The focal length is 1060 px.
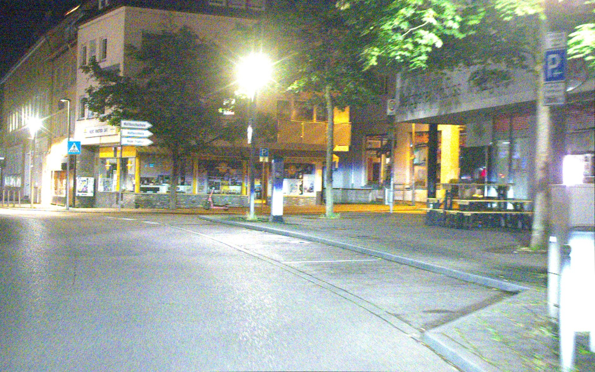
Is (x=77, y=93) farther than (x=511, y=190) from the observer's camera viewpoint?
Yes

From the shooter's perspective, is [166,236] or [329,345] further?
[166,236]

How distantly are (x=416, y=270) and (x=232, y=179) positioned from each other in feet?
128

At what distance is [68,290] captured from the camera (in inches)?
543

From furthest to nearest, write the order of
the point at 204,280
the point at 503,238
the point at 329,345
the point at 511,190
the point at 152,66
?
1. the point at 152,66
2. the point at 511,190
3. the point at 503,238
4. the point at 204,280
5. the point at 329,345

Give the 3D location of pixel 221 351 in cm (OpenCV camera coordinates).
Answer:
(-64, 145, 920)

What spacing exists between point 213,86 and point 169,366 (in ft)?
131

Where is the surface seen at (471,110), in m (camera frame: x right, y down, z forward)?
(4.91, -2.00, 29.68)

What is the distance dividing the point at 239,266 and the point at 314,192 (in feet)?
130

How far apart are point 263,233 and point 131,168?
97.5 feet

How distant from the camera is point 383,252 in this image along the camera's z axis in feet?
62.0

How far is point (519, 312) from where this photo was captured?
10828mm

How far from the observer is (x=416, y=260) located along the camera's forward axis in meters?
17.2

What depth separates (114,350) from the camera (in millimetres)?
9124

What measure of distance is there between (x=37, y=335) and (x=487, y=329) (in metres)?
4.21

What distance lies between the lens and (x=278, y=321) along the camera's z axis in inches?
437

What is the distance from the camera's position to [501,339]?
30.7 feet

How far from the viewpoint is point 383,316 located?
1141 centimetres

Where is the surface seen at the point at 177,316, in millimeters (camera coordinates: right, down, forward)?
(-1269, 1432, 11372)

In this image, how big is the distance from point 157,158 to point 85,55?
9875 mm

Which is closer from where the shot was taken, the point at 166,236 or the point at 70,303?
the point at 70,303

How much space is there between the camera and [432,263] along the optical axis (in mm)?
16541

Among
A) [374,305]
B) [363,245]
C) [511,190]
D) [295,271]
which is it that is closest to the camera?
[374,305]
